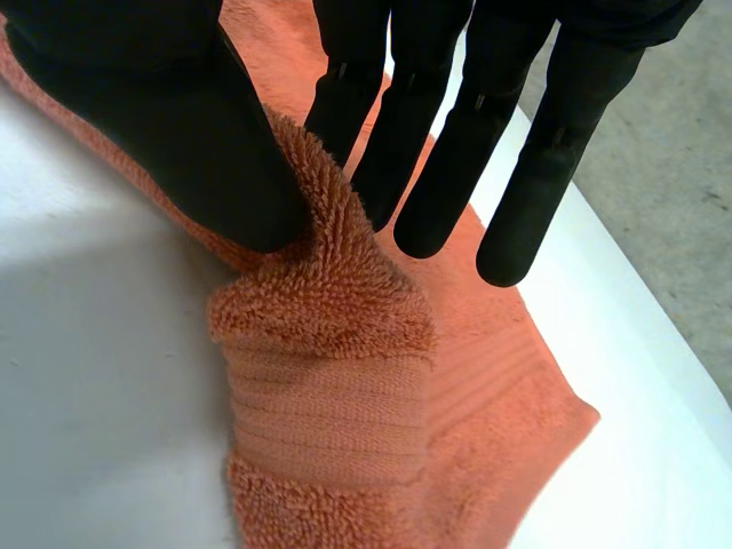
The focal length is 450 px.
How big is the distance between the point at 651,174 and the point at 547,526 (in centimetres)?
47.8

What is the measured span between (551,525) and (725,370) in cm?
47.8

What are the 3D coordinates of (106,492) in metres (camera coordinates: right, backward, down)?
(-0.060, -0.105, 0.052)

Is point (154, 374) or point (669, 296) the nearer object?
point (154, 374)

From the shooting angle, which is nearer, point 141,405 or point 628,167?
point 141,405

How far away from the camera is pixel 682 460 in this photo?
1.093ft

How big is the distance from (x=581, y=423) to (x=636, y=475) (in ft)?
0.21

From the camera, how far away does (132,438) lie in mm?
113

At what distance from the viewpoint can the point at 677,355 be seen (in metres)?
0.48

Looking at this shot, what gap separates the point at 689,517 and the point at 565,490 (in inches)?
5.91

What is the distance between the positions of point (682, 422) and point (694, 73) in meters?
0.37

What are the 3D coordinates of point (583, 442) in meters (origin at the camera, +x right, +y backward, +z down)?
(0.125, -0.251, 0.096)

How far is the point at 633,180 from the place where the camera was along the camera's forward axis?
54.0 cm

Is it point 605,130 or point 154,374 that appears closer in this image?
point 154,374

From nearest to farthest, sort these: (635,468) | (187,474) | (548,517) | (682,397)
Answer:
(187,474) < (548,517) < (635,468) < (682,397)

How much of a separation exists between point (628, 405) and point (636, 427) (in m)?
0.02

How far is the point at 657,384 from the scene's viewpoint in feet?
1.25

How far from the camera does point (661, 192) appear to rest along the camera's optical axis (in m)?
0.53

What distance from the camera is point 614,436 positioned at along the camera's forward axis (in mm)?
279

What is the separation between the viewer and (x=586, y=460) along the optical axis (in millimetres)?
243

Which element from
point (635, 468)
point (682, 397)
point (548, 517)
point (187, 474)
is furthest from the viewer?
point (682, 397)

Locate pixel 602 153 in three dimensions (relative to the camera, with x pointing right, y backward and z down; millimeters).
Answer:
(297, -554, -145)

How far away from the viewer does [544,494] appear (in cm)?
20.6
